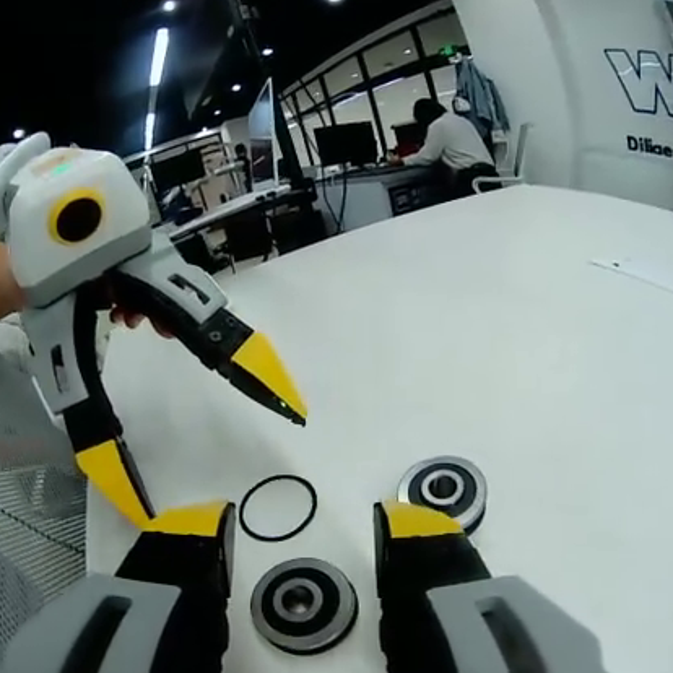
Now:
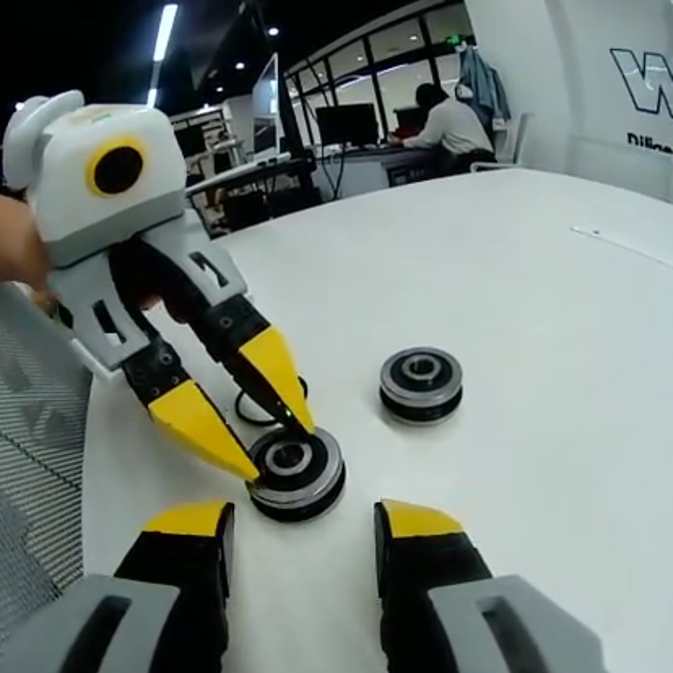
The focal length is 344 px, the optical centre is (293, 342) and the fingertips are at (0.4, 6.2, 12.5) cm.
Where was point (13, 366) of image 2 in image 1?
[5, 435]
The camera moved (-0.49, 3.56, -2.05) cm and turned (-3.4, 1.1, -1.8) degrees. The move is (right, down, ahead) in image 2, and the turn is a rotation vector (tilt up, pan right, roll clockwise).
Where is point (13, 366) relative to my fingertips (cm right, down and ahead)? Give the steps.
Same point in image 1: (5, 435)
Lens distortion: too large to triangulate
Depth ≈ 20.6 cm
Right of the camera ≈ -22.2 cm
Down from the camera ≈ 1.9 cm
From the fingertips = (right, down, depth) - fingertips = (-22.2, 1.9, 20.6) - (0.4, 6.2, 12.5) = (-22.6, -4.3, 8.1) cm
Between the fingers? no
